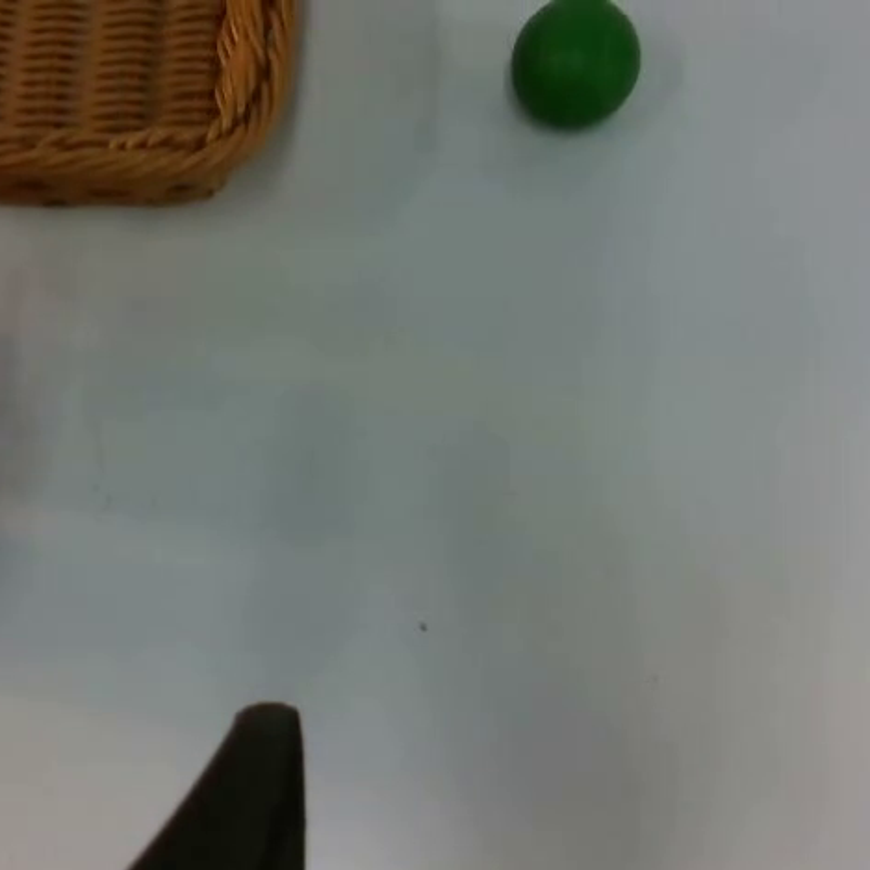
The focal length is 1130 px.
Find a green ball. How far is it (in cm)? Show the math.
Pixel: (575, 62)
Endpoints: (511, 65), (640, 65)
Apparent size = 640 - 511 = 129 px
Actual size ~ 4.4 cm
Distance from the camera = focal length * actual size / apparent size = 1130 * 4.4 / 129 = 38.5 cm
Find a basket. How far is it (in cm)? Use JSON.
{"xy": [4, 102], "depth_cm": 40.9}
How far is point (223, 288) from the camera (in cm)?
40.1
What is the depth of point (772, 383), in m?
0.39
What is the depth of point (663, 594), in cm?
36.5
